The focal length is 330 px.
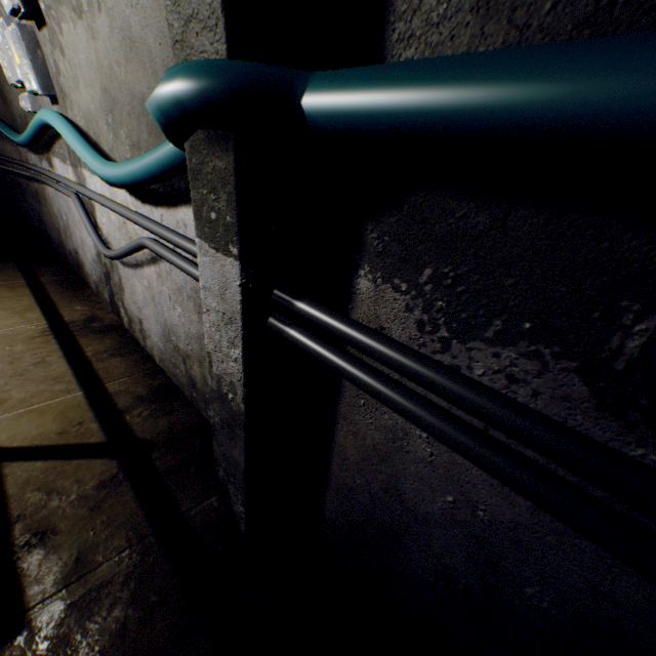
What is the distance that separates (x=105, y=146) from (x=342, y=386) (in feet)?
7.40

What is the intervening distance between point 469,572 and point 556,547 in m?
0.29

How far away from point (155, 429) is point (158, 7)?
77.9 inches

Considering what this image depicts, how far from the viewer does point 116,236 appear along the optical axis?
2496 millimetres

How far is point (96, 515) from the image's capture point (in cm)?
148

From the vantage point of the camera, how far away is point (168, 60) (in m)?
1.26

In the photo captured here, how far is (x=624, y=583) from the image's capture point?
64 cm

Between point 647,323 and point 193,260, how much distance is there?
152 cm

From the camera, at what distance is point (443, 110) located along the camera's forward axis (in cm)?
48

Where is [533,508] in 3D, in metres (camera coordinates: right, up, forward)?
(0.46, -0.40, 0.73)

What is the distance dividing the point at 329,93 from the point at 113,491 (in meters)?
1.89

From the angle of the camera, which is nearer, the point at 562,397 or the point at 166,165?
the point at 562,397

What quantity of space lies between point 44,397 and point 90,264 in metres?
1.86

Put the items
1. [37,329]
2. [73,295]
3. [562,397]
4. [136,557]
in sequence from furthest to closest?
[73,295] > [37,329] > [136,557] > [562,397]

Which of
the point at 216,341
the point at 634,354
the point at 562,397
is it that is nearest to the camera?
the point at 634,354

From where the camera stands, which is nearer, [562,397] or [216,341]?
[562,397]

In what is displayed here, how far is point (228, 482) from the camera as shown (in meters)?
1.46

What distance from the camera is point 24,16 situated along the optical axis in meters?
2.11

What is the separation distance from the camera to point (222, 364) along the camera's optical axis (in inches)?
46.4

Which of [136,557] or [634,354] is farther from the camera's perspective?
[136,557]

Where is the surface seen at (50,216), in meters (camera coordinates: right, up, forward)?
(-3.55, 1.42, 4.20)

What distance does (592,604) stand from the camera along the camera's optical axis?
690 mm

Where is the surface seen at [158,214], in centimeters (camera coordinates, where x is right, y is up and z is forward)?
(-93, 62, 180)
